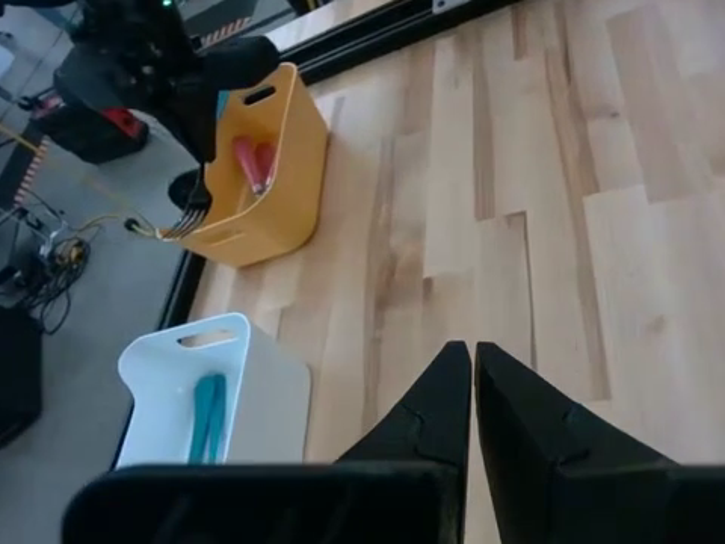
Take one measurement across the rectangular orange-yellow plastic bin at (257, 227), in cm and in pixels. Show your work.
True size: about 20.0 cm
Edges: (236, 267), (298, 77)
Size in pixels = sqrt((298 - 236)^2 + (267 - 77)^2) = 200 px
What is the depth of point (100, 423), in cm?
183.8
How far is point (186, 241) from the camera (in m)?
0.45
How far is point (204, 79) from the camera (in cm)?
38.2
